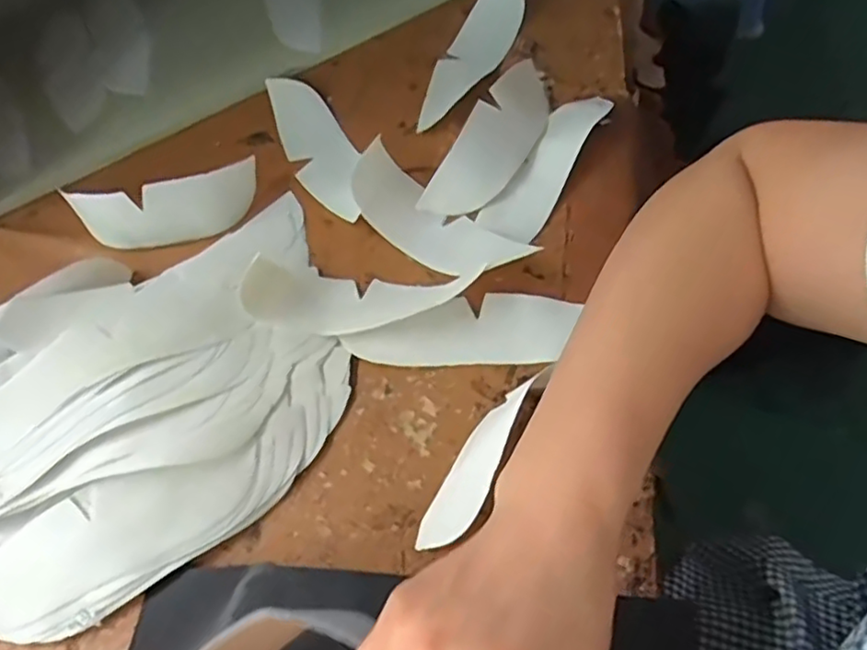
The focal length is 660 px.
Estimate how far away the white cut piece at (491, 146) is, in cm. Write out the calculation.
Edge pixels: (531, 61), (434, 213)
True span ≈ 14.9 cm
Span in pixels = √((531 - 434)² + (213 - 61)²) = 180 px
Depth = focal length × true span / span in pixels = 660 × 14.9 / 180 = 54.6 cm
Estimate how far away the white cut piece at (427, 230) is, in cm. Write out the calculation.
Edge pixels: (365, 149), (522, 257)
True span ≈ 14.5 cm
Span in pixels = √((522 - 365)² + (257 - 149)²) = 191 px
Depth = focal length × true span / span in pixels = 660 × 14.5 / 191 = 50.1 cm
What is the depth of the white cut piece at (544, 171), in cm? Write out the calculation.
Edge pixels: (601, 98), (500, 236)
True span ≈ 14.1 cm
Span in pixels = √((601 - 500)² + (236 - 98)²) = 171 px
Depth = focal length × true span / span in pixels = 660 × 14.1 / 171 = 54.4 cm
